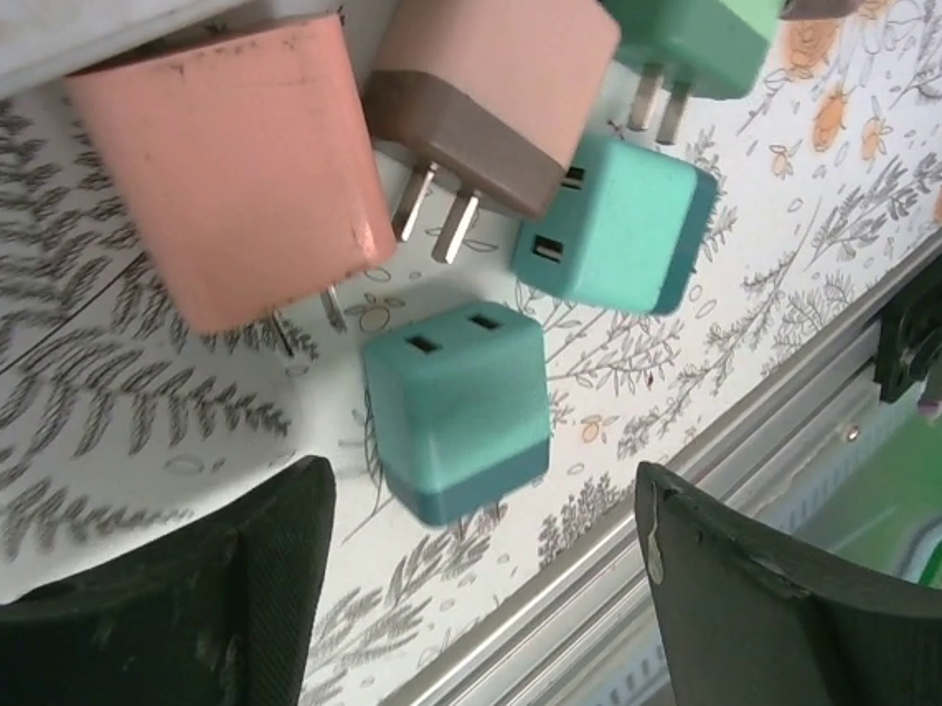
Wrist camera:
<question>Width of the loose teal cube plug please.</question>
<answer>about 4.6 cm</answer>
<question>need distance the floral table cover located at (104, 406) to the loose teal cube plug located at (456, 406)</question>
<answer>about 7.3 cm</answer>
